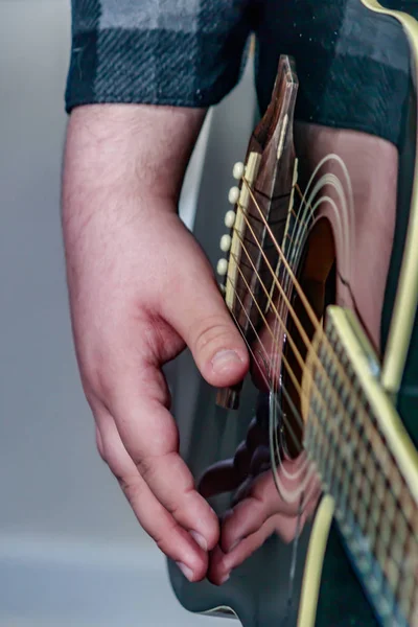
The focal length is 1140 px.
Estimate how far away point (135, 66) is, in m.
0.653
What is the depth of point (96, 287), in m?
0.670
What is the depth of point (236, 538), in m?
0.575
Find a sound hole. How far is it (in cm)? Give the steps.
Position in the image: (318, 300)
Edges: (288, 453), (324, 218)
Apparent size = √((324 − 288)² + (453 − 218)²) = 238 px
Physical size ≈ 9.8 cm
Depth = focal length × physical size ÷ apparent size = 1140 × 9.8 ÷ 238 = 46.9 cm
